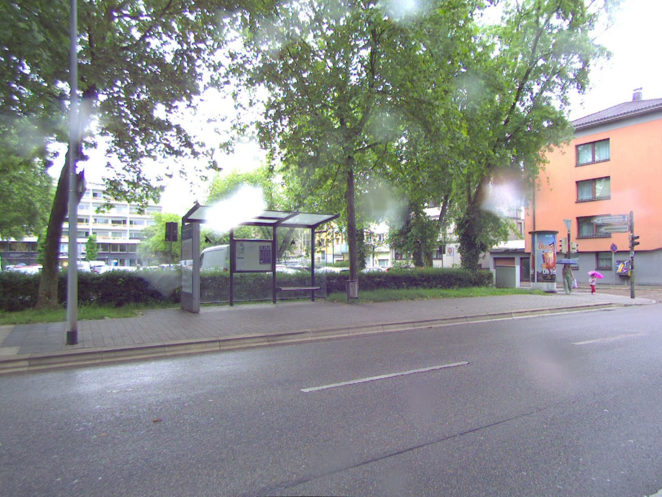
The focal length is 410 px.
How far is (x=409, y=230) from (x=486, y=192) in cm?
617

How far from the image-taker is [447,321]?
432 inches

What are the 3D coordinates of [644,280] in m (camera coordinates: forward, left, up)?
(30.16, -22.17, -2.18)

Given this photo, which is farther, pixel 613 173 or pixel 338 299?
pixel 613 173

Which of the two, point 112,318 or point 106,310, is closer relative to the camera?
point 112,318

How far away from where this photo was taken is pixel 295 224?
1405cm

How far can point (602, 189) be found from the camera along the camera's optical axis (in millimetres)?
32498

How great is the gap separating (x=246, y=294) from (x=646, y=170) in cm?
3016

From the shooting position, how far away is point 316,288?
55.2ft

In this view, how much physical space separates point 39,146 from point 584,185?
37626 millimetres

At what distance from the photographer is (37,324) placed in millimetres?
8178

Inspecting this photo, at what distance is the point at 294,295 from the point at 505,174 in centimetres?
1153

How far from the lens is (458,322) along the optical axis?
10.8 meters

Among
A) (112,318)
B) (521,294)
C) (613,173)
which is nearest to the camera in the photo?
(112,318)

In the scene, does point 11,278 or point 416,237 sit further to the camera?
point 416,237

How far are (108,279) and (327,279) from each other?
27.0 feet

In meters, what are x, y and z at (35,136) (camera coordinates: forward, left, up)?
(20.16, 15.17, 5.53)

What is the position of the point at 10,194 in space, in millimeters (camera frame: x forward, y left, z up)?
(43569, 35656, 5832)

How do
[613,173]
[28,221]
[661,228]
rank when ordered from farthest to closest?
[28,221] > [613,173] > [661,228]

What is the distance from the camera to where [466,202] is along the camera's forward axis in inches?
844

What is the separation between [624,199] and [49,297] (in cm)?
3569

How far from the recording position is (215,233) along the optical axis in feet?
189

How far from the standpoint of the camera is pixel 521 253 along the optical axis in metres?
37.6
